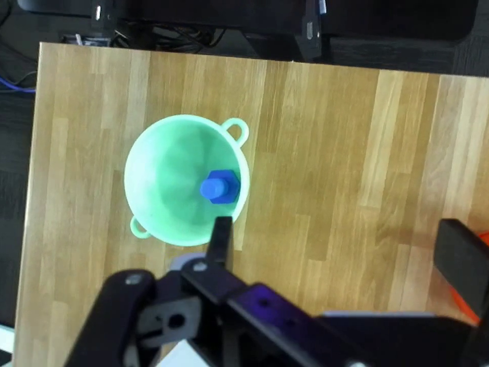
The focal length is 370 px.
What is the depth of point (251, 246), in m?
0.495
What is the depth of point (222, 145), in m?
0.479
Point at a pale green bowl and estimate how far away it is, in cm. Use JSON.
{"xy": [165, 168], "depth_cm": 49.6}
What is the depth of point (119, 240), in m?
0.534
